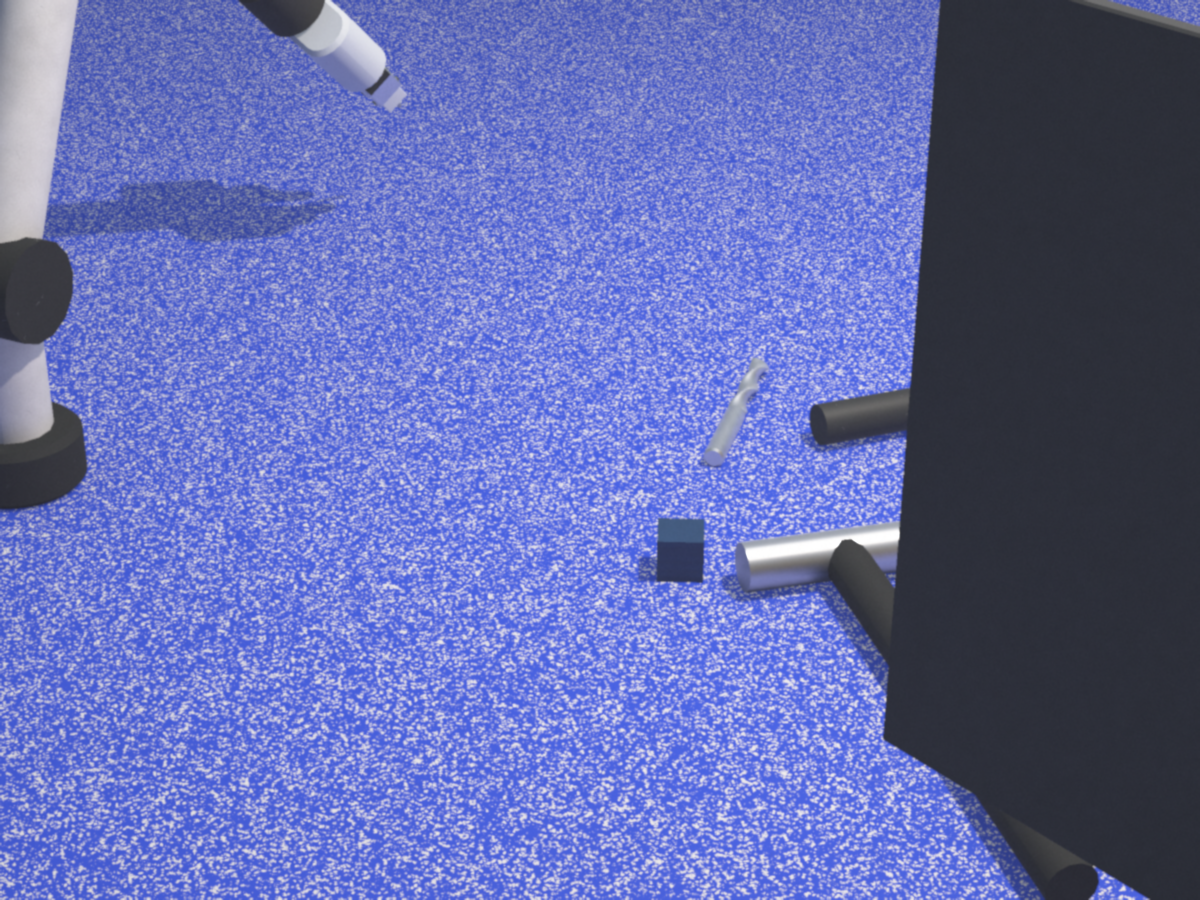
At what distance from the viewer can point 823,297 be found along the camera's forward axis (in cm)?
151.4

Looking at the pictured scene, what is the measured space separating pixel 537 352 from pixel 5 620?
16.30 inches

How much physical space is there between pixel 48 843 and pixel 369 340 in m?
0.525

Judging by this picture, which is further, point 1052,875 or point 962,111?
point 1052,875

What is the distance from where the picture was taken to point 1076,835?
0.851m

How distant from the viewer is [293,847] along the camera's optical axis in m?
0.996

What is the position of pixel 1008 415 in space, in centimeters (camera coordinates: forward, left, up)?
(80.9, -14.7, 1.2)

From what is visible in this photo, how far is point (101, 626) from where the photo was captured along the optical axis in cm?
115.3

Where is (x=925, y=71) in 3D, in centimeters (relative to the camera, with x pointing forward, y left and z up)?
(192.5, -27.8, 32.3)

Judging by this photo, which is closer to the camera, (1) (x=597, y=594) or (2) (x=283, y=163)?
(1) (x=597, y=594)

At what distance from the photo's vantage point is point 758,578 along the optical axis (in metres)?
1.171

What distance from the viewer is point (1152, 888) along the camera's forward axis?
32.62 inches

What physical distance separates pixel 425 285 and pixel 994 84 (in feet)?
2.637

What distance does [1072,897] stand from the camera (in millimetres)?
956

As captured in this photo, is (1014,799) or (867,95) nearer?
(1014,799)

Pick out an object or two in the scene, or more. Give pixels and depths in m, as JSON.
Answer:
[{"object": "block", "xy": [680, 550], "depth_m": 1.184}]

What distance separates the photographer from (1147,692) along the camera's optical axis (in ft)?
2.625

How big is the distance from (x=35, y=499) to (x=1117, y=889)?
0.629 metres
